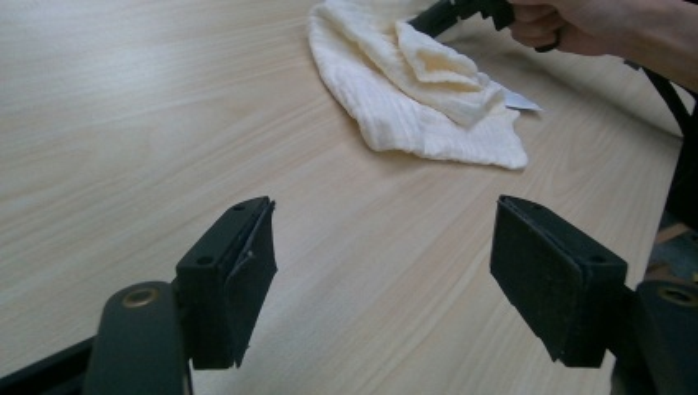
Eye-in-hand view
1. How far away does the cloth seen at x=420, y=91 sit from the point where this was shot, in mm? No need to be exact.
274
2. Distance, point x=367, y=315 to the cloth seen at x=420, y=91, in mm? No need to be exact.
181
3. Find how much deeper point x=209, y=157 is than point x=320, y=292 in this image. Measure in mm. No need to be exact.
28
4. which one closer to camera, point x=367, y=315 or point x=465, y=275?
point x=367, y=315
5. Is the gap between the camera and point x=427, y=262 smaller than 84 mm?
No
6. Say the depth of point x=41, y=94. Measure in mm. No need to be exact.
186
